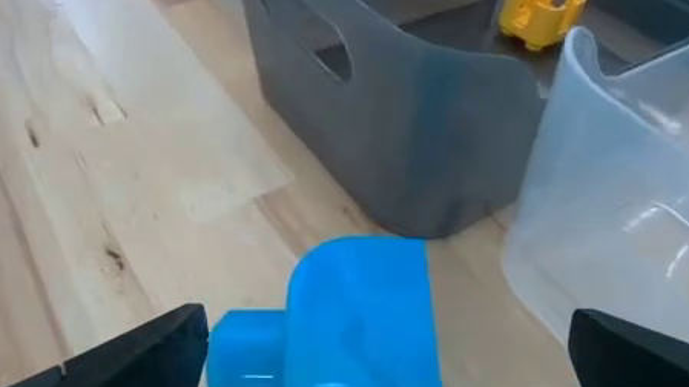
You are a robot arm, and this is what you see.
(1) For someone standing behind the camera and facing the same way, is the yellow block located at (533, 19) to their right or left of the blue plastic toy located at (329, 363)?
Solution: right
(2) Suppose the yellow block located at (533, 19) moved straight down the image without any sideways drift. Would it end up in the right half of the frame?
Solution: yes
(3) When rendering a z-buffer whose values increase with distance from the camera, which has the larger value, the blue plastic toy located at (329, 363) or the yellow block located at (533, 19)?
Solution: the yellow block
